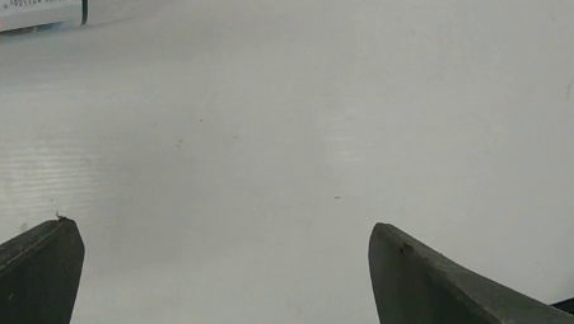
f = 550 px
1. Need to know the nearer one: point (383, 277) or point (297, 311).
a) point (383, 277)
b) point (297, 311)
a)
2. Need to know the nearer one: point (471, 170) or point (168, 94).
a) point (471, 170)
b) point (168, 94)
b)
3. Need to know the nearer one: point (222, 257) or point (49, 216).
a) point (222, 257)
b) point (49, 216)
b)
4. distance camera point (140, 156)
a) 88mm
b) 47mm
c) 315mm
d) 167mm
c)
